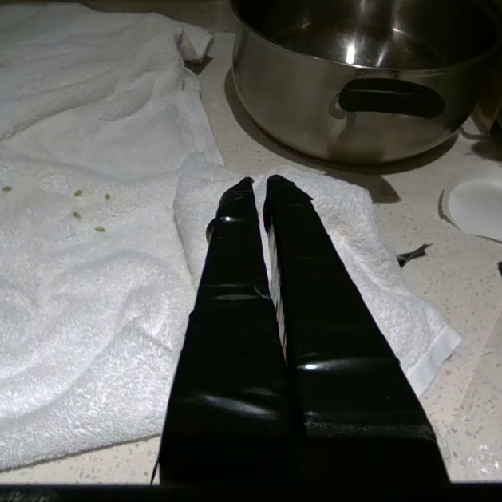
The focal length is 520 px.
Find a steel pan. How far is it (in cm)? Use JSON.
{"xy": [361, 48], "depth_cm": 56.9}
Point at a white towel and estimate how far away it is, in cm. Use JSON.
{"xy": [33, 246], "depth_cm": 39.0}
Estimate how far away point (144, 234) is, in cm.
40.2
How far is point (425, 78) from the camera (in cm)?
39.1
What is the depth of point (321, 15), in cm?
57.1
